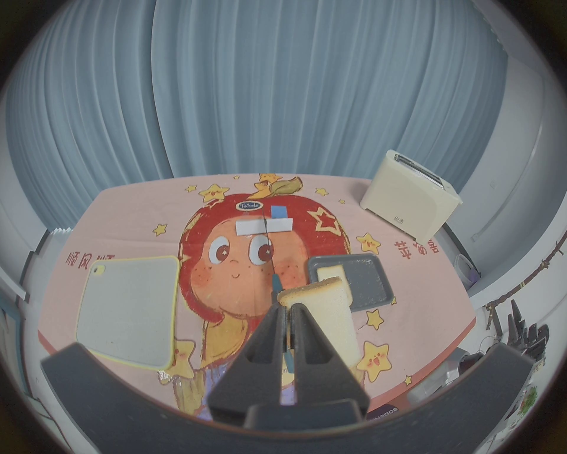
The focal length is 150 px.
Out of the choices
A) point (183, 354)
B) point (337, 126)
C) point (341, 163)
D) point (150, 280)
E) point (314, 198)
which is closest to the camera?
point (183, 354)

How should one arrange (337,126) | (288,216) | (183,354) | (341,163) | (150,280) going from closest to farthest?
(183,354)
(150,280)
(288,216)
(337,126)
(341,163)

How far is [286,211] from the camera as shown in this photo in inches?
14.80

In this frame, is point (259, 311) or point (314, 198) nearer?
point (259, 311)

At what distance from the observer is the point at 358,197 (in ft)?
1.48

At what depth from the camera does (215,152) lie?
34.94 inches

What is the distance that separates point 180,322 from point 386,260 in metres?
0.41

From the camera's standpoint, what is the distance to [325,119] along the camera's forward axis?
31.62 inches

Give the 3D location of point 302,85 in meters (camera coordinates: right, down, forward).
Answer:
(0.102, -0.747, 0.632)

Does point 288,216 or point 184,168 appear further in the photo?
point 184,168

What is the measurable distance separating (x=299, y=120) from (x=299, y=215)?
720 mm

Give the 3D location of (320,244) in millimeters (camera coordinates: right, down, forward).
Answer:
(77, 36, 318)

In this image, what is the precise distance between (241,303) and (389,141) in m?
1.35

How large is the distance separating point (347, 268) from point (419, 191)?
25.6cm

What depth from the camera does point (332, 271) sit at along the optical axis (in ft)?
0.86

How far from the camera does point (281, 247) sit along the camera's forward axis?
0.996 ft

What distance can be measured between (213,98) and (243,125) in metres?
0.23

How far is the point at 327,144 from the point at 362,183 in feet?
1.77

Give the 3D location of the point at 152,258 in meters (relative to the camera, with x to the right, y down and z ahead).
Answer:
(-0.262, 0.062, 0.248)

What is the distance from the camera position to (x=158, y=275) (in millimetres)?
229

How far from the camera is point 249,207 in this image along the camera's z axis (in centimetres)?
37.4

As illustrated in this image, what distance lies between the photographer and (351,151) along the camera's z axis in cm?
97.0

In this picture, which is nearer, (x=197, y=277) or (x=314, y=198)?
(x=197, y=277)
